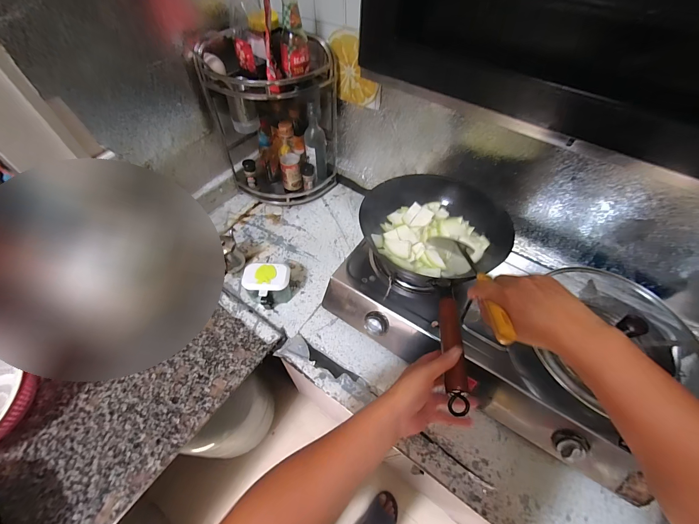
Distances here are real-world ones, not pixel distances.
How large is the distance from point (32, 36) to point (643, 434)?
95.4 centimetres

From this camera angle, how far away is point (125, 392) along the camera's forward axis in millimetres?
647

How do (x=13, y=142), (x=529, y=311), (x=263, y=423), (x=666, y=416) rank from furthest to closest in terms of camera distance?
(x=263, y=423) → (x=13, y=142) → (x=529, y=311) → (x=666, y=416)

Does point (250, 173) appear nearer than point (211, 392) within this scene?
No

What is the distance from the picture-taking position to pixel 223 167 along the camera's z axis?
911mm

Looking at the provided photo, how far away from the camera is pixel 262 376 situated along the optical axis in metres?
1.224

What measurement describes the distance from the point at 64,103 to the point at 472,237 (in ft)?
2.764

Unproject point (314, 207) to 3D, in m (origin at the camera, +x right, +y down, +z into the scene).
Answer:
(-0.116, -0.182, 0.993)

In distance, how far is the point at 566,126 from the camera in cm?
110.9

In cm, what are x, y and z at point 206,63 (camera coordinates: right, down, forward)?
(-32.8, -45.5, 68.7)

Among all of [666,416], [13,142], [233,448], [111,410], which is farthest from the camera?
[233,448]

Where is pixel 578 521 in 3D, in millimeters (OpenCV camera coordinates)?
(411, 466, 539)

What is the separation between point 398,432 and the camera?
37.8 centimetres

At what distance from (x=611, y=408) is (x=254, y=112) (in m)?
0.886

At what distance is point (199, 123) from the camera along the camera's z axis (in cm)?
79.5

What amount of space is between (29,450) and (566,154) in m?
1.210

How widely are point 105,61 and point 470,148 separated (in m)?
0.784

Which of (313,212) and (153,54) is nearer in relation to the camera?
(153,54)

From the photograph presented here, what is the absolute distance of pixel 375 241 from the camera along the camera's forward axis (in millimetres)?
666

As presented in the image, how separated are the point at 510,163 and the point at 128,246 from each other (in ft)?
2.831

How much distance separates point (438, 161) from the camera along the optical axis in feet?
2.609

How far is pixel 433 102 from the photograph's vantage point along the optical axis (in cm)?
70.0
